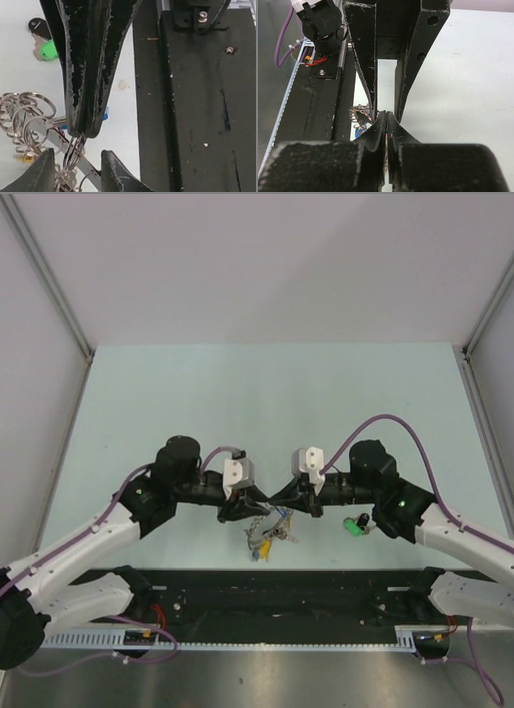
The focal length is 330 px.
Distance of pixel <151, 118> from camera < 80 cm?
Yes
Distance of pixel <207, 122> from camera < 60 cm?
Yes
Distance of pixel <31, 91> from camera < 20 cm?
No
